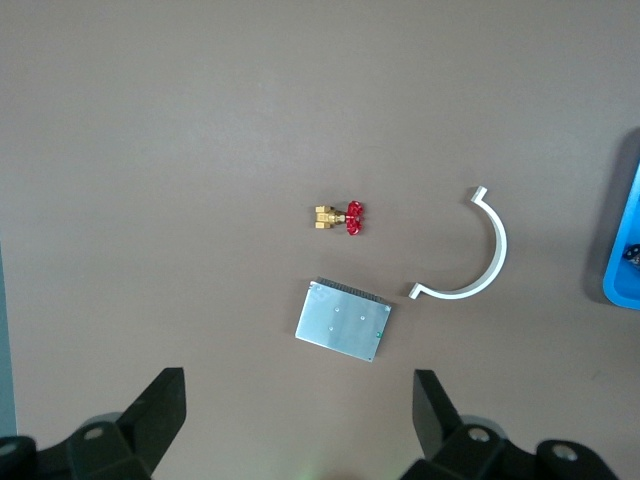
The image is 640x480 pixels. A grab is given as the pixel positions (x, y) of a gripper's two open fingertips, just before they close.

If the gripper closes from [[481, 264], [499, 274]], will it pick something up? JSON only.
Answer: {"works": true}

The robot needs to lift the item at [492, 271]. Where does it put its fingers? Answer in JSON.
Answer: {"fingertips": [[475, 260], [503, 279]]}

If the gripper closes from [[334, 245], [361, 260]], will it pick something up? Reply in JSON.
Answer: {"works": false, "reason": "misses"}

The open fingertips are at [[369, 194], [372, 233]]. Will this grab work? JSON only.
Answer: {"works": false, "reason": "misses"}

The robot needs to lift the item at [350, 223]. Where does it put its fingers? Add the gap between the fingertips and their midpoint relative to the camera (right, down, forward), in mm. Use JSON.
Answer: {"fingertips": [[340, 215], [367, 218]], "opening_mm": 41, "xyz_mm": [48, -42, 601]}

